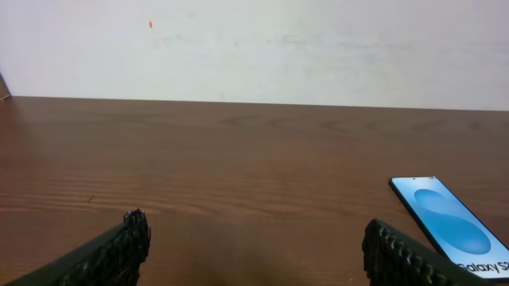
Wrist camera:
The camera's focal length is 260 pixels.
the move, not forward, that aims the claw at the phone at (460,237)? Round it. Right by 23 centimetres, down by 15 centimetres.
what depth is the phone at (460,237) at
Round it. 29 centimetres.
